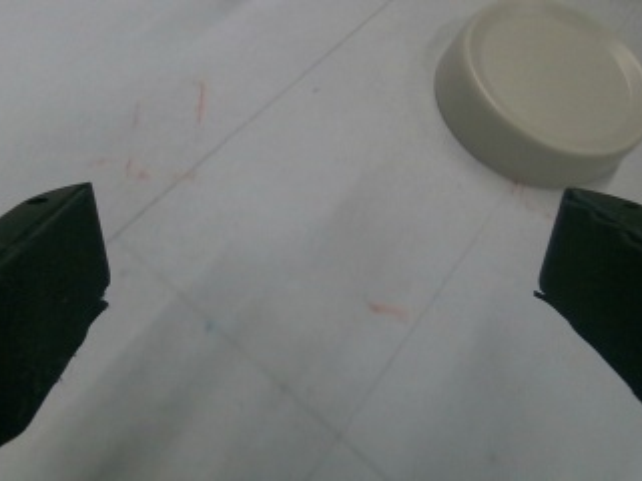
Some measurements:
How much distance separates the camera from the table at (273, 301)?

13.8 cm

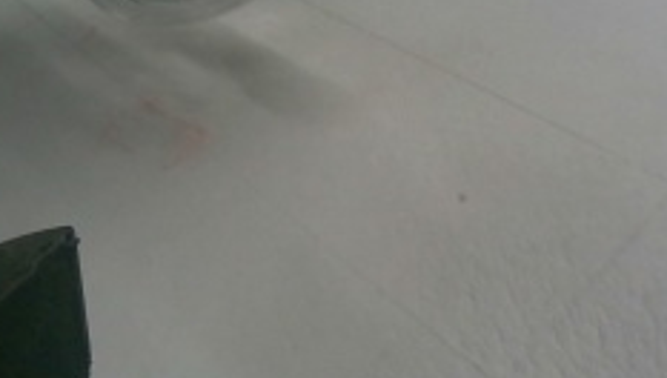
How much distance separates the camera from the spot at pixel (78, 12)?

34.0 cm

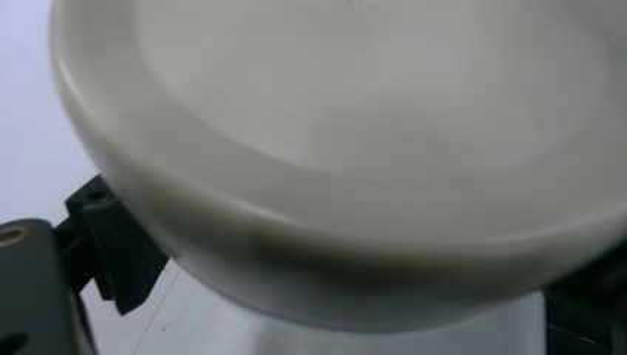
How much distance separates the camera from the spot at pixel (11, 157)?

20.9 cm

